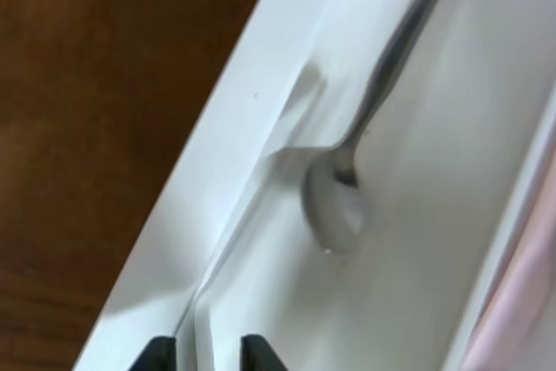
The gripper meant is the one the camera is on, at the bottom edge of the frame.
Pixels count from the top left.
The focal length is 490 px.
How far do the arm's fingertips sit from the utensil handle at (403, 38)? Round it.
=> 6 inches
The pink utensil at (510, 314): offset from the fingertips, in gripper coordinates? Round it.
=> right by 5 inches, down by 2 inches, forward by 3 inches
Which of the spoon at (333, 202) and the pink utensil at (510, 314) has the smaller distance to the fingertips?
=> the spoon
